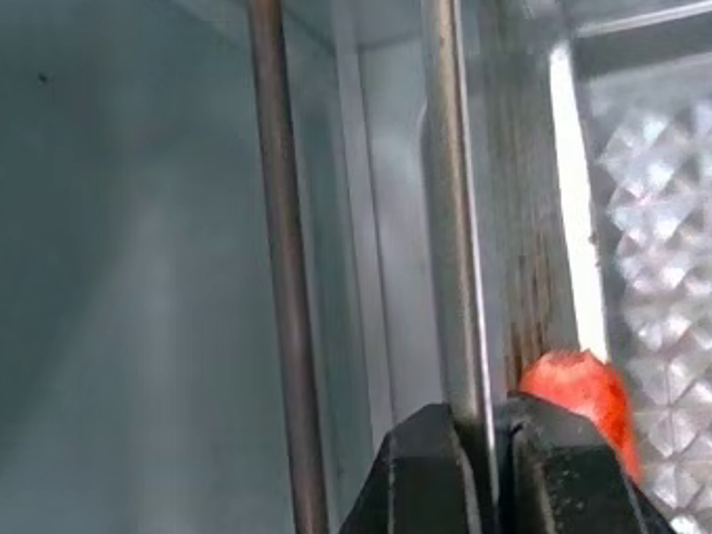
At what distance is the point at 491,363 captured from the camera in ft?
0.272

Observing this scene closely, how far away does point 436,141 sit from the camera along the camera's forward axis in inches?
3.61

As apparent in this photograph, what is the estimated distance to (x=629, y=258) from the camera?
0.234 metres

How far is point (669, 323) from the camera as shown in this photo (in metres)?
0.232

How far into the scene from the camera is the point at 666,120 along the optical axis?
237 mm

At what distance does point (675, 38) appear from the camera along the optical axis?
23.6 centimetres

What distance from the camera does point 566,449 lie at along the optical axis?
0.073 metres

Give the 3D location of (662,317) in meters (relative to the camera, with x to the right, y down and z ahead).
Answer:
(0.088, 0.014, 0.233)

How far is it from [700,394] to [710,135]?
74mm

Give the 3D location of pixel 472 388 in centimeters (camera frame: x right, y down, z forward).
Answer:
(1.2, 1.2, 8.2)

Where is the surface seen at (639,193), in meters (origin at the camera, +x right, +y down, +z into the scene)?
(0.081, -0.021, 0.235)

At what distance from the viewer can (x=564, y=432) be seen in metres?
0.076

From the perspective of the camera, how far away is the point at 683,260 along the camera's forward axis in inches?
9.13
